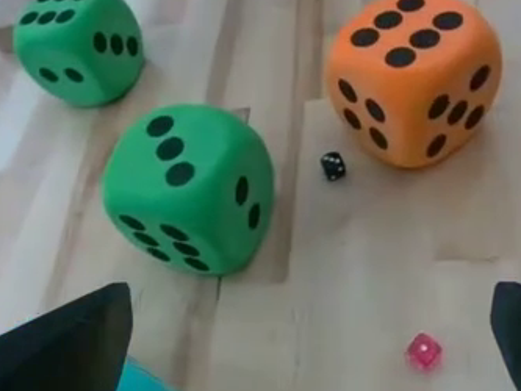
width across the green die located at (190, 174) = 0.104 meters
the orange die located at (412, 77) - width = 0.101 meters
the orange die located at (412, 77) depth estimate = 0.278 meters
